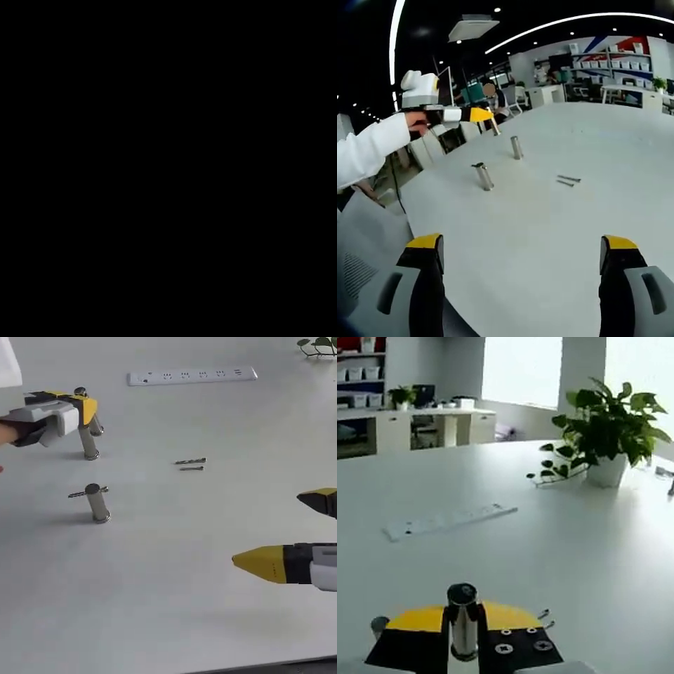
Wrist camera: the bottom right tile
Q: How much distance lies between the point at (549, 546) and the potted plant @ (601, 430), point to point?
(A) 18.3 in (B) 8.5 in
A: A
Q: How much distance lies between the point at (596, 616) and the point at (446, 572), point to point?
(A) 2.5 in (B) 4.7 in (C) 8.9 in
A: C
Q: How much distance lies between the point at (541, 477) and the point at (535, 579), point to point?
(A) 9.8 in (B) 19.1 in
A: B
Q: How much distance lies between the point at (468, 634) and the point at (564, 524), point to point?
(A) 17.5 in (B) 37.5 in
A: A
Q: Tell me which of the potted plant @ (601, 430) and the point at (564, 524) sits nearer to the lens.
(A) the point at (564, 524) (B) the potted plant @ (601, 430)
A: A
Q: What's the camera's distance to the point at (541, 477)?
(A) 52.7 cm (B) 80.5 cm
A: B
